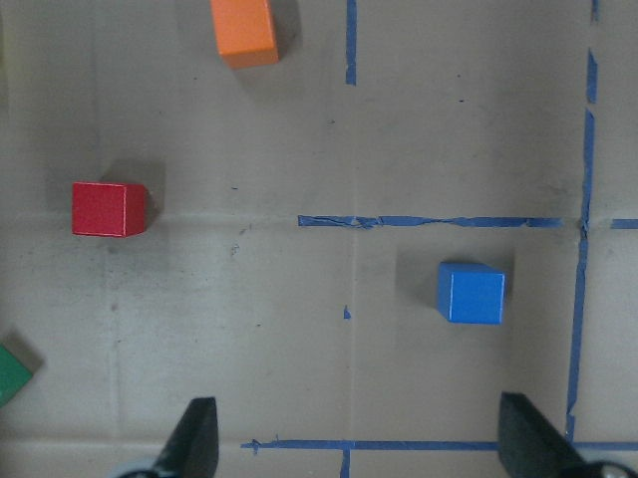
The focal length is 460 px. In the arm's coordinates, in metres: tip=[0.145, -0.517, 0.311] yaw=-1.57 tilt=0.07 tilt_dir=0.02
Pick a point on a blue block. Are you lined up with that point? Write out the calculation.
Blue block: at (471, 288)
Spot straight below the gripper: (334, 282)
Offset right in the picture ≈ 0.124 m
Offset up in the picture ≈ -0.001 m
Picture right, in the arm's axes = (cos(yaw), sin(yaw)) = (cos(-1.57), sin(-1.57)) = (0.001, -1.000)
Picture up, in the arm's axes = (-sin(yaw), cos(yaw)) = (1.000, 0.001)
Move = offset right * picture right + offset up * picture up = 0.124 * (0.001, -1.000) + (-0.001) * (1.000, 0.001) = (-0.001, -0.124) m
New position = tip + move = (0.145, -0.517) + (-0.001, -0.124) = (0.144, -0.641) m
Length of the move = sqrt((-0.001)^2 + (-0.124)^2) = 0.124 m
Lined up (within 0.02 m)? 0.124 >= 0.02, so no
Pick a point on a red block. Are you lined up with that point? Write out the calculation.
Red block: at (107, 208)
Spot straight below the gripper: (334, 282)
Offset right in the picture ≈ -0.207 m
Offset up in the picture ≈ 0.080 m
Picture right, in the arm's axes = (cos(yaw), sin(yaw)) = (cos(-1.57), sin(-1.57)) = (0.001, -1.000)
Picture up, in the arm's axes = (-sin(yaw), cos(yaw)) = (1.000, 0.001)
Move = offset right * picture right + offset up * picture up = -0.207 * (0.001, -1.000) + 0.080 * (1.000, 0.001) = (0.080, 0.207) m
New position = tip + move = (0.145, -0.517) + (0.080, 0.207) = (0.225, -0.310) m
Length of the move = sqrt(0.080^2 + 0.207^2) = 0.222 m
Lined up (within 0.02 m)? 0.222 >= 0.02, so no
